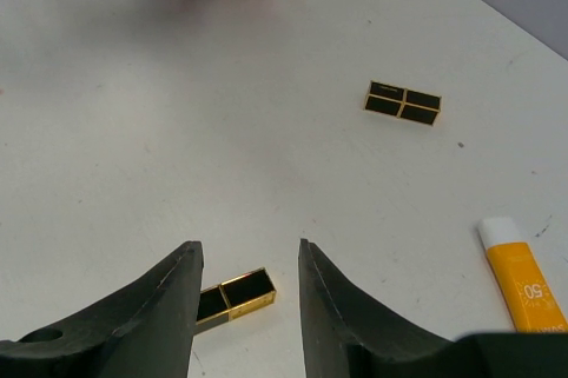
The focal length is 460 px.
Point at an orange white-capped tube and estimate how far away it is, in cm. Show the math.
Location: (532, 304)
Edges: (501, 287), (539, 268)
Size in pixels = sqrt((539 - 501)**2 + (287 - 268)**2) = 42 px
True size ~ 3.4 cm
Depth = focal length * true size / size in pixels = 460 * 3.4 / 42 = 37.2 cm
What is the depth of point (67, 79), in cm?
48.3
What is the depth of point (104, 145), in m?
0.436
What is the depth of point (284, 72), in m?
0.509
